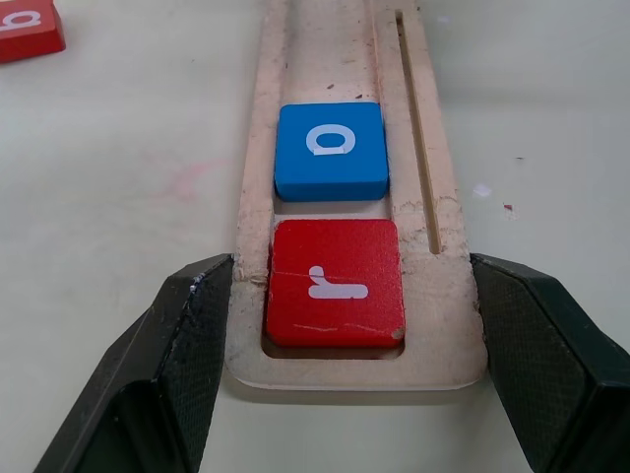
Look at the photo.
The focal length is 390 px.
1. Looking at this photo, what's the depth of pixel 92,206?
Around 12.0 cm.
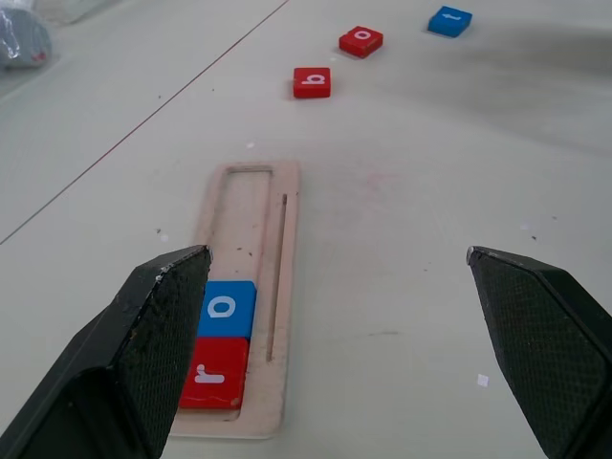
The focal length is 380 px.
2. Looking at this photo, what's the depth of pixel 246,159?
Around 24.7 cm.
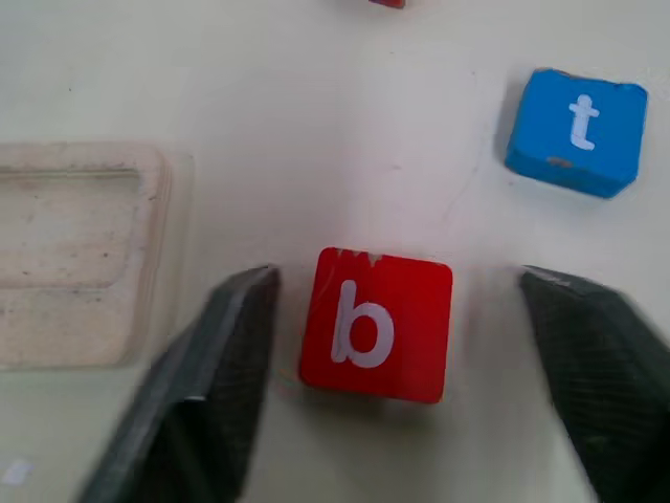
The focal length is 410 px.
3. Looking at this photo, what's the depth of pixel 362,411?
Around 9.6 cm.
